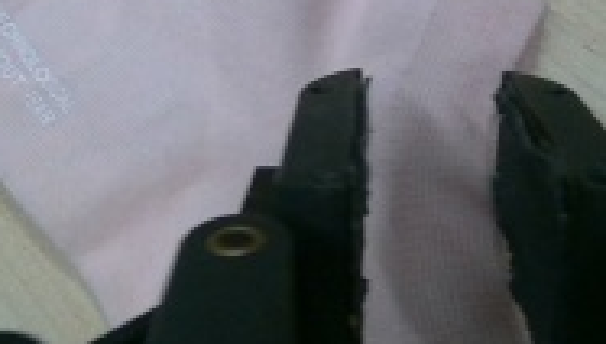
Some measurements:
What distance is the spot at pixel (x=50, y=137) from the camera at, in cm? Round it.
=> 13 cm.
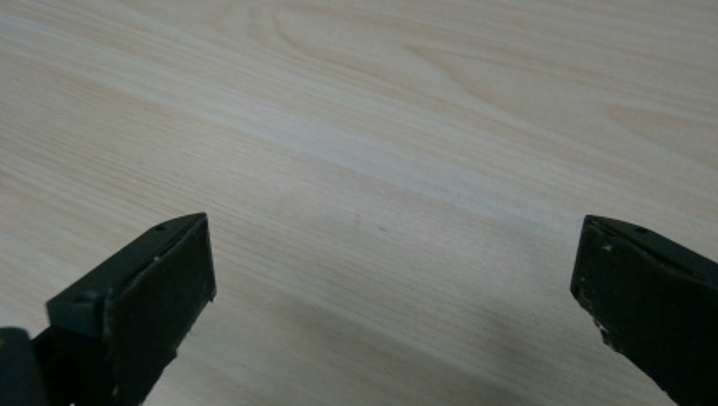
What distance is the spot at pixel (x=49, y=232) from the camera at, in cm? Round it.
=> 14 cm.
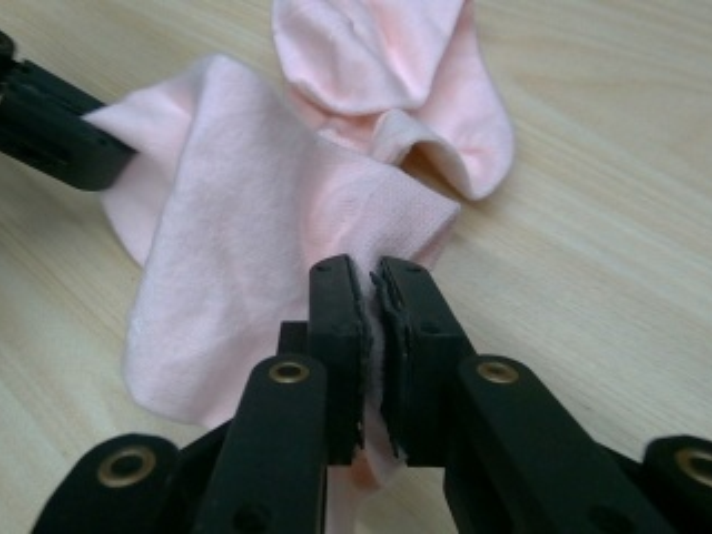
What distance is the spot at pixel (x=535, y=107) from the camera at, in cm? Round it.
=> 18 cm.
